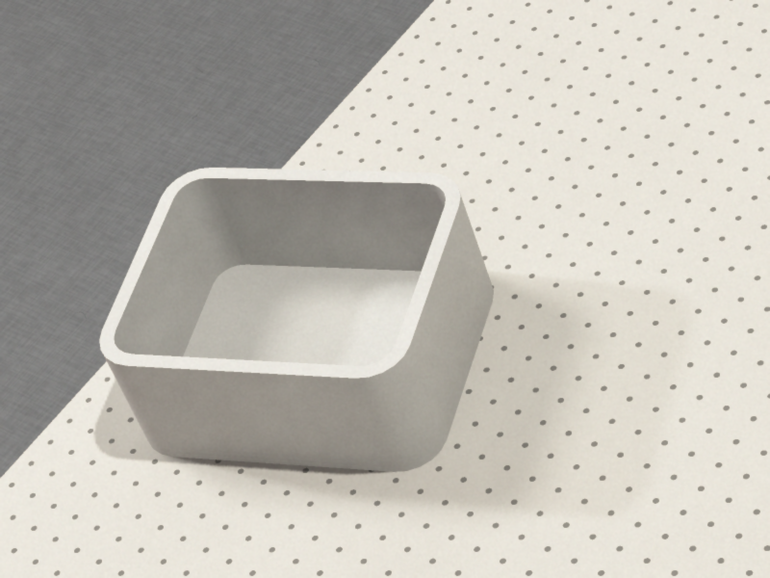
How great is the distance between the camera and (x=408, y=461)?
2.572 feet

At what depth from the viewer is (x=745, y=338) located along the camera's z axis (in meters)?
0.787

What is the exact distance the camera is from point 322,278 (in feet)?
2.771

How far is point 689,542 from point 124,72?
4.632ft

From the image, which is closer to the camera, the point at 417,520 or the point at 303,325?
the point at 417,520

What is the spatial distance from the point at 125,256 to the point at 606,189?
1149 millimetres

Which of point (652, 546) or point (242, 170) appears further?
point (242, 170)

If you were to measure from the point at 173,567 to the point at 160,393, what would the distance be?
0.051 metres

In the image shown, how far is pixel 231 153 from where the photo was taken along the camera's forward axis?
79.03 inches

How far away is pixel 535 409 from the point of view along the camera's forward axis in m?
0.789

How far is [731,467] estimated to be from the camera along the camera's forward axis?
0.756 metres

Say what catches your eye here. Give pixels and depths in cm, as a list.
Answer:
- tray (301, 303): 84.0 cm

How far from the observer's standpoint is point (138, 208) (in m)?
1.994

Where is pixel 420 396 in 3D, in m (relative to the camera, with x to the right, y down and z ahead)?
(0.010, 0.031, 0.771)

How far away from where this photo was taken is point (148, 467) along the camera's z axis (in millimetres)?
814

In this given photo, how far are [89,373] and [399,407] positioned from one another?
1144mm

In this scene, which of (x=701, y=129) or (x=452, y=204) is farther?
(x=701, y=129)

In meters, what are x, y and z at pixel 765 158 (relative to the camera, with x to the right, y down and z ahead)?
(0.118, -0.040, 0.833)
